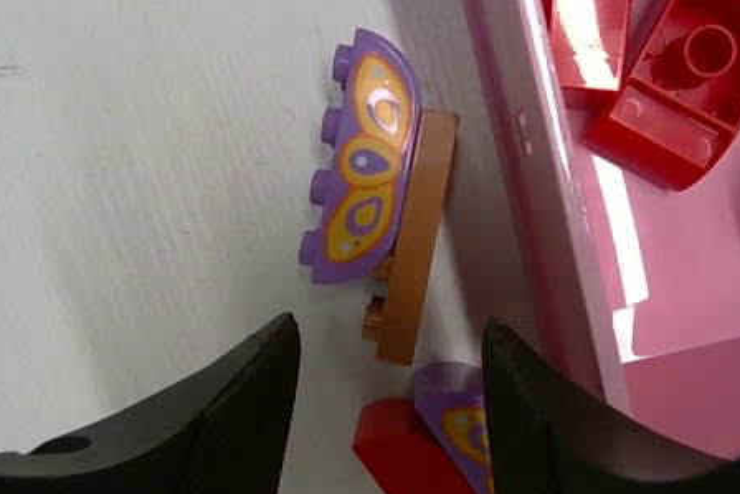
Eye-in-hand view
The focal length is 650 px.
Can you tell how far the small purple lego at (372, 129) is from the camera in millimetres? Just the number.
153
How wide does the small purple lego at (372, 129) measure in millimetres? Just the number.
18
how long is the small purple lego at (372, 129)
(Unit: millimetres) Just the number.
58
